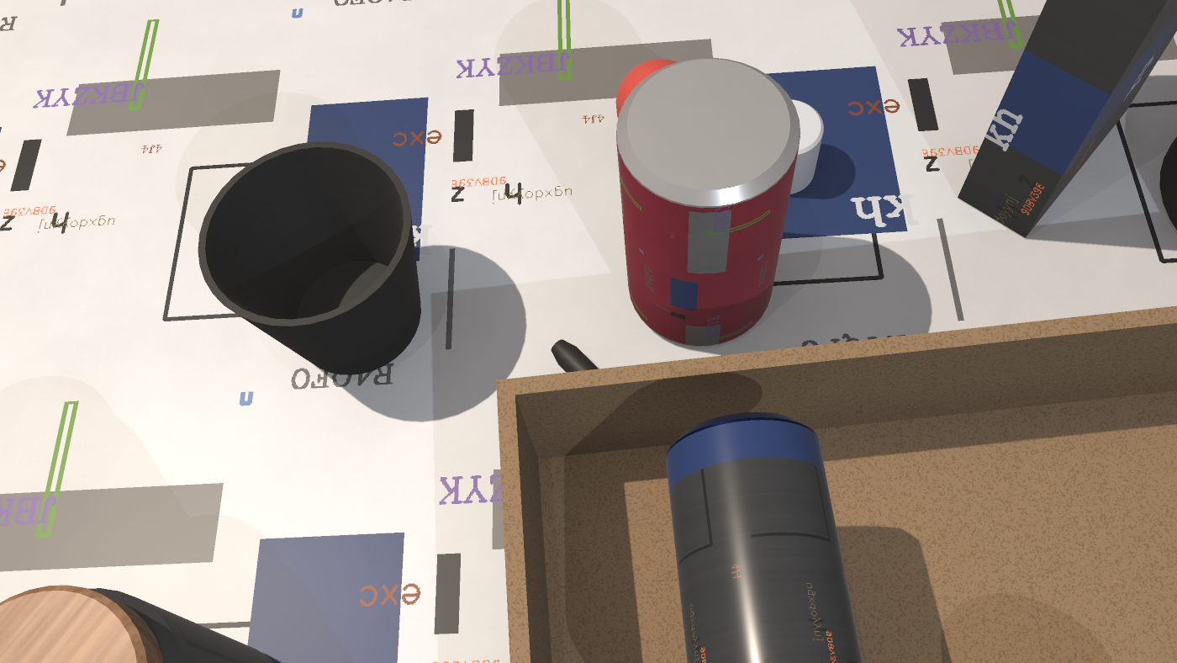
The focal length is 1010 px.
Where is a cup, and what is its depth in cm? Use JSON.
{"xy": [317, 255], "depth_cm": 47.5}
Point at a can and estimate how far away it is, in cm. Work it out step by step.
Location: (704, 196)
Edges: (621, 202), (788, 202)
Size in the image = 788 − 621 = 167 px
Physical size ≈ 6.1 cm
Distance from the camera = focal length × physical size ÷ size in the image = 1010 × 6.1 ÷ 167 = 36.9 cm
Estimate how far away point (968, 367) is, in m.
0.386
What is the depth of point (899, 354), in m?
0.369
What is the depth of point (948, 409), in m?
0.425
